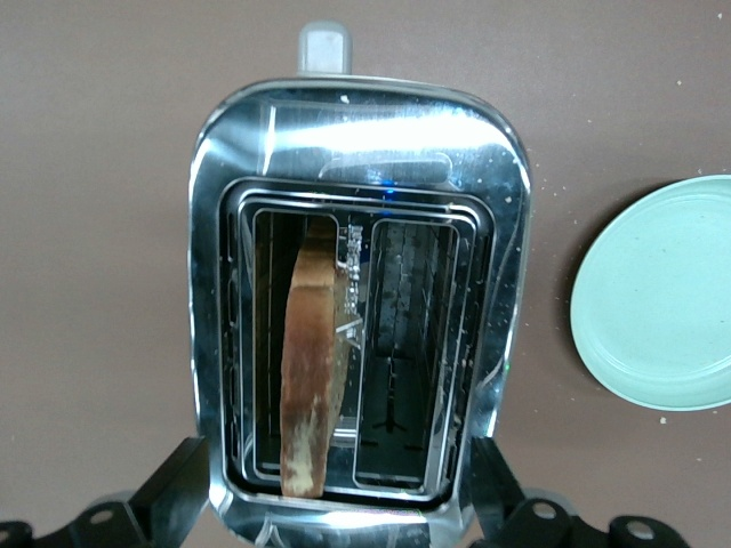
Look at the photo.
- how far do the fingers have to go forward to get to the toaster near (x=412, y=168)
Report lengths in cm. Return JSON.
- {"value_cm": 2.5}
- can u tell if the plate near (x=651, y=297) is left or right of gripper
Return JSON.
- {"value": "right"}
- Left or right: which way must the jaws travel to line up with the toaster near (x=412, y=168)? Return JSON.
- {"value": "right"}
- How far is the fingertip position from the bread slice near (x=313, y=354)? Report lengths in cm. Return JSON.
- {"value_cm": 3.6}
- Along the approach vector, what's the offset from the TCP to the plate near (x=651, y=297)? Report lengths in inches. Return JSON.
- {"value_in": 8.3}
